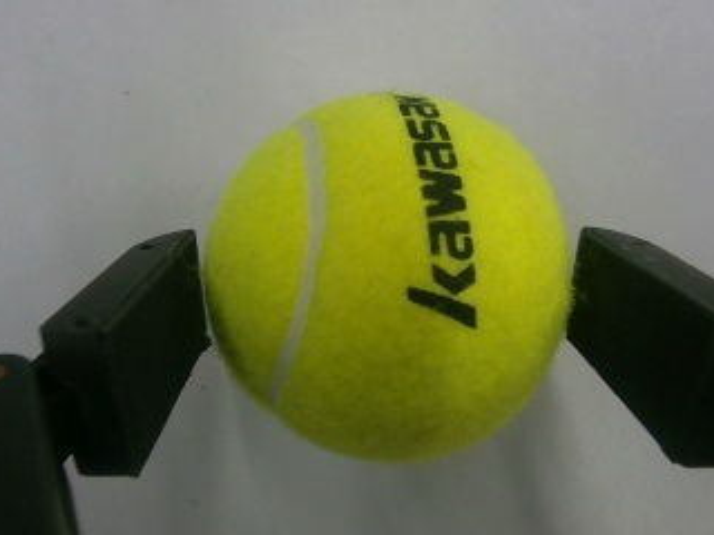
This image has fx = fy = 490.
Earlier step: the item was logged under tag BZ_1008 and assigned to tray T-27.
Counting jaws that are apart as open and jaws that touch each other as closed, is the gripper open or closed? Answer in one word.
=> Open
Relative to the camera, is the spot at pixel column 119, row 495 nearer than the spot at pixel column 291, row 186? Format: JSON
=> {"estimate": false}
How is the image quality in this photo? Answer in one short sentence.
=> The image is a little soft and grainy, but the main object is easy to make out.
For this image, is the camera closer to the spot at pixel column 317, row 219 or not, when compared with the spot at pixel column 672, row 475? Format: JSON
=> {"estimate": true}
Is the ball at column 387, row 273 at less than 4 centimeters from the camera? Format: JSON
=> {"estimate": false}
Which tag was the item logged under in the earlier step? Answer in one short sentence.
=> The item was logged under tag BZ_1008.
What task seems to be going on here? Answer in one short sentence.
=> The gripper seems to be grasping a yellow tennis ball.
